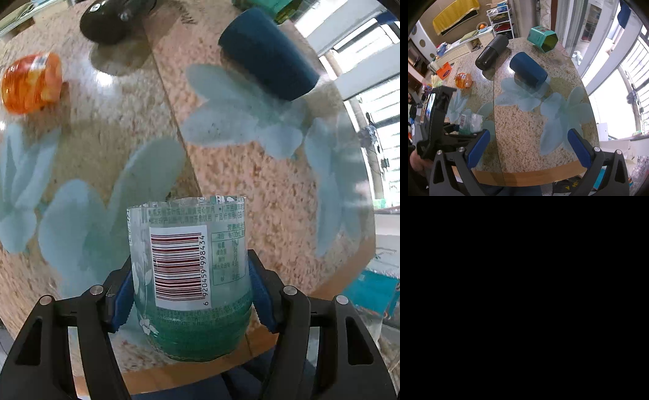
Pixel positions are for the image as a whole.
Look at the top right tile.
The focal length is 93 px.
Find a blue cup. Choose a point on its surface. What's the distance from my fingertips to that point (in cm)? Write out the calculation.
Where the fingertips would meet: pixel (530, 128), depth ≈ 12.9 cm
Blue cup: pixel (528, 70), depth ≈ 25.9 cm
Forward = object depth - fingertip depth = 25.9 - 12.9 = 13.0 cm
Right of the fingertips ≈ -0.3 cm
Down from the fingertips ≈ -13.1 cm
Straight-line distance = sqrt(forward^2 + right^2 + down^2) = sqrt(13.0^2 + (-0.3)^2 + (-13.1)^2) = 18.5 cm
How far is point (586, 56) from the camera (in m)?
0.613
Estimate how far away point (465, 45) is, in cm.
119.7
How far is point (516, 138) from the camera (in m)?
0.252
